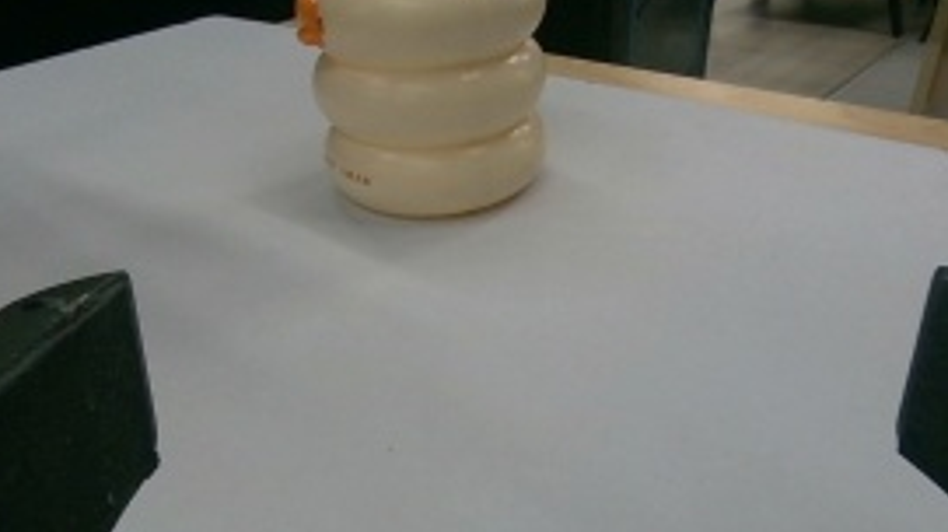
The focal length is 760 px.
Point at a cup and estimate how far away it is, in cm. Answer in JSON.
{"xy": [418, 12], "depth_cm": 28.0}
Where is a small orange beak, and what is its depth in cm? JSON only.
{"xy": [309, 22], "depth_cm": 29.7}
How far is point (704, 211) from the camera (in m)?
0.328
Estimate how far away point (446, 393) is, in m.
0.237
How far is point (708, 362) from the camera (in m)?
0.241
